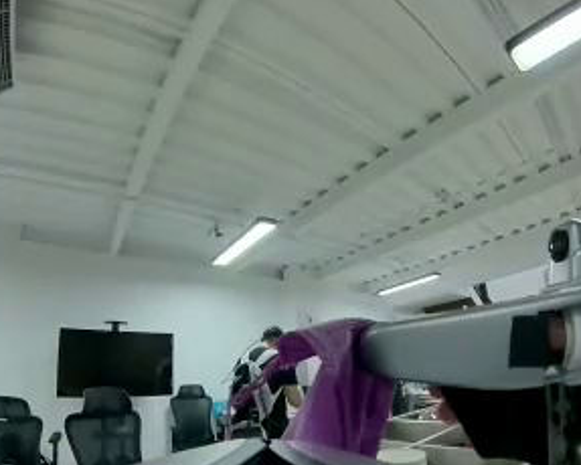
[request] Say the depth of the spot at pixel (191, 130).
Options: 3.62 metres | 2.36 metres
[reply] 2.36 metres
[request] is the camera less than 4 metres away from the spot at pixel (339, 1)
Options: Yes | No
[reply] Yes
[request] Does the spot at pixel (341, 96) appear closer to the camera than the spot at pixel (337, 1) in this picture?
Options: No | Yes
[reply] No
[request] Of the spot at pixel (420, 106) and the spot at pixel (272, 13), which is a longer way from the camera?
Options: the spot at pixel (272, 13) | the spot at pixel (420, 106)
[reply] the spot at pixel (420, 106)
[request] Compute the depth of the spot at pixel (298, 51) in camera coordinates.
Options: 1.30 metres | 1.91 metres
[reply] 1.91 metres
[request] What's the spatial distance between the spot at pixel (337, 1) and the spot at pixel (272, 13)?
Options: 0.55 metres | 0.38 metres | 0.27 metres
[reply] 0.38 metres
